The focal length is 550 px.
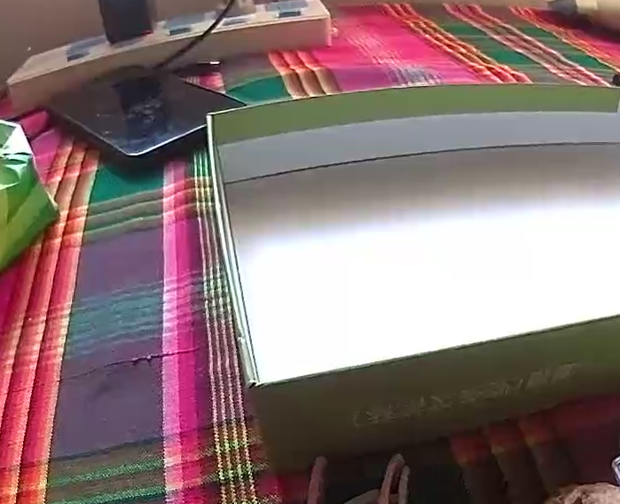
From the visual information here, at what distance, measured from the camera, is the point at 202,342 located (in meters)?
0.169

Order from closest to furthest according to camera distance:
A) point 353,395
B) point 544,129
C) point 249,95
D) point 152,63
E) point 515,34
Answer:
point 353,395 < point 544,129 < point 249,95 < point 152,63 < point 515,34

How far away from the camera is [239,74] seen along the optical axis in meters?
0.358

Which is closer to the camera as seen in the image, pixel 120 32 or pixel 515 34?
pixel 120 32

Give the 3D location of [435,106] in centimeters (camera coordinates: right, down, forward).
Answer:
(5.4, -6.7, 23.5)

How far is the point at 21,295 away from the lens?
0.198 m

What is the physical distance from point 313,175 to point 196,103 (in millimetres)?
106

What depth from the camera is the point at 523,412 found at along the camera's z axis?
0.134 meters

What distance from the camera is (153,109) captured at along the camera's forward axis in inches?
11.89

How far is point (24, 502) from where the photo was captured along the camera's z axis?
0.127 metres

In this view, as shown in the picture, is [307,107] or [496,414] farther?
[307,107]

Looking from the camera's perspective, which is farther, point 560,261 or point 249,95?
point 249,95

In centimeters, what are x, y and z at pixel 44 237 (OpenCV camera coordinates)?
(-11.9, -1.2, 22.7)

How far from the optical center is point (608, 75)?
1.214 feet

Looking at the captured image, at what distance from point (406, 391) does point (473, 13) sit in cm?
49.1

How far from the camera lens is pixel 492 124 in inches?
9.61

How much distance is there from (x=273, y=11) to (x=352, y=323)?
0.332 meters

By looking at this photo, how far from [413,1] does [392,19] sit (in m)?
0.111

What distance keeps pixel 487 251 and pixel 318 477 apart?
11.0cm

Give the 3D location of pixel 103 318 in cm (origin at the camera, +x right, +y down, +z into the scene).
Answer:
(-7.3, 2.1, 18.2)

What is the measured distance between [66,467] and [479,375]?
0.115 m

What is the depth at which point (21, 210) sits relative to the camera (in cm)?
20.9

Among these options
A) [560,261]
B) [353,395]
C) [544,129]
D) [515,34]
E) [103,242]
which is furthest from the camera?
[515,34]
